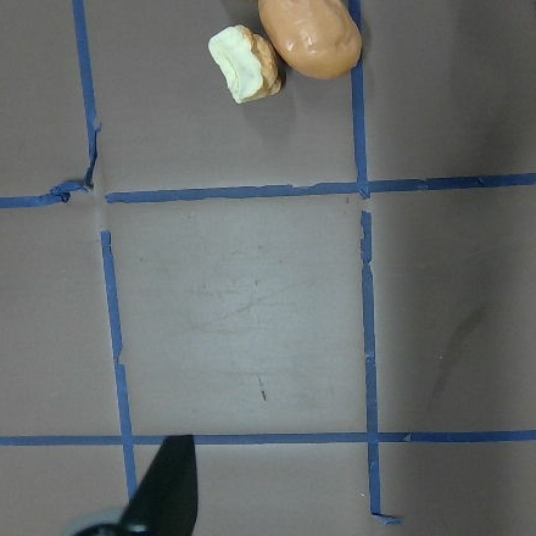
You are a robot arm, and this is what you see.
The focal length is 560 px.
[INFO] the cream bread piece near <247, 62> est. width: 4.3 cm
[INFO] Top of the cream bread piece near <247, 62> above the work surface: 4.5 cm
